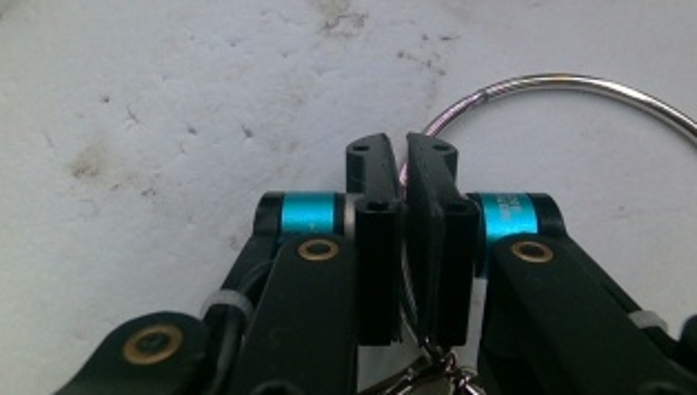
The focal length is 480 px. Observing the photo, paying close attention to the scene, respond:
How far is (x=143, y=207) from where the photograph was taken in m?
0.11

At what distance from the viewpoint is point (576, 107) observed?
0.404ft

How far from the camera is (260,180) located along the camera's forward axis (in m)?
0.12

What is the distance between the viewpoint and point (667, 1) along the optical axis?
0.14 metres

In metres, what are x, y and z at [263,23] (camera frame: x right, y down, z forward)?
(-0.024, -0.049, 0.133)

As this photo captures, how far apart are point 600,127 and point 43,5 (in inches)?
6.20

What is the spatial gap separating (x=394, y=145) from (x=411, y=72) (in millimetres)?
23

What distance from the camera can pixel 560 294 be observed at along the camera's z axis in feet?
0.20

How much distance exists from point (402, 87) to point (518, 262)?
69 mm

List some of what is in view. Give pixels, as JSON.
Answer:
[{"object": "key ring", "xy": [562, 78]}]

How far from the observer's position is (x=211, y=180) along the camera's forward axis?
0.12 metres

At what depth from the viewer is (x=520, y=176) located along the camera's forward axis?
0.12 metres

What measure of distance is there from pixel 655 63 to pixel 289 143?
102 mm

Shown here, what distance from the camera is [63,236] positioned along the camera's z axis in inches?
4.41

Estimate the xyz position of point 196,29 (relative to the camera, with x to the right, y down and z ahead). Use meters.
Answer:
(-0.042, -0.047, 0.132)
